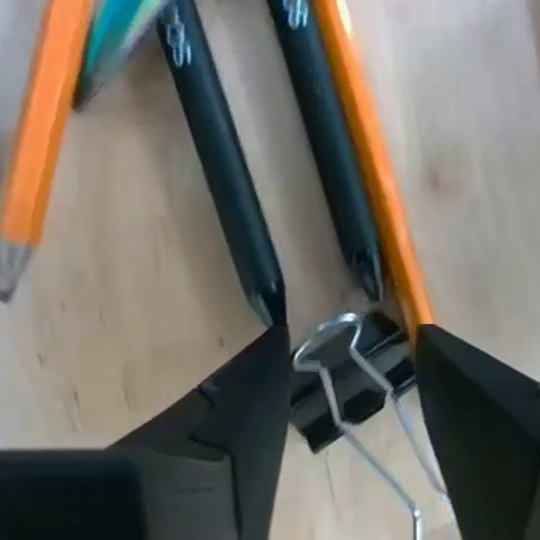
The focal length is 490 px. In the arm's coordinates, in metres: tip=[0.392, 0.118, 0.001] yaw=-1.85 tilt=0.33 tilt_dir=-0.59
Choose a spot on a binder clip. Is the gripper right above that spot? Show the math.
Binder clip: pixel (347, 387)
Where the gripper would land: (355, 342)
Gap right in the image ≈ -0.002 m
Gap up in the image ≈ -0.011 m
Image right, in the arm's axes = (cos(yaw), sin(yaw)) = (cos(-1.85), sin(-1.85)) = (-0.276, -0.961)
Image up, in the arm's axes = (-sin(yaw), cos(yaw)) = (0.961, -0.276)
Move = gap right · image right + gap up · image up = -0.002 · (-0.276, -0.961) + (-0.011) · (0.961, -0.276) = (-0.010, 0.005) m
Target = tip + move = (0.392, 0.118) + (-0.010, 0.005) = (0.382, 0.123) m
Length of the move = √((-0.010)² + 0.005²) = 0.011 m
Lined up (within 0.02 m)? 0.011 < 0.02, so yes
